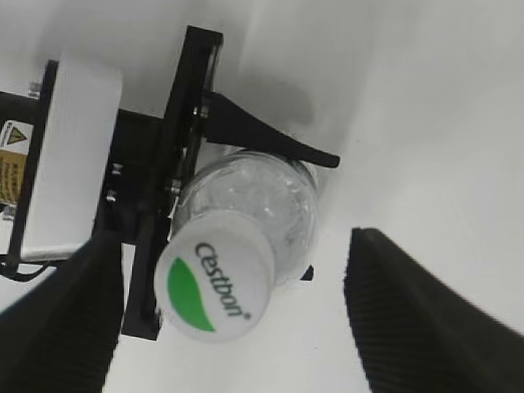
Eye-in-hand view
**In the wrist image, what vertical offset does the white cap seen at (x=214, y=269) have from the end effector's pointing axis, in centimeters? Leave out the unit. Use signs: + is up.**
-0.3

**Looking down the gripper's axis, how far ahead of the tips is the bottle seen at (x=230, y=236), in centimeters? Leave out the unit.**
0.7

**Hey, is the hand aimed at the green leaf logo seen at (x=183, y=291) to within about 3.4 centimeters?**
Yes.

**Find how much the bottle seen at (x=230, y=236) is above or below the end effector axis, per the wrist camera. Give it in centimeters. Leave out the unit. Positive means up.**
0.4

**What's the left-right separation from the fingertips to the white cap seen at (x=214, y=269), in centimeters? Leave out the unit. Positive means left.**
0.5

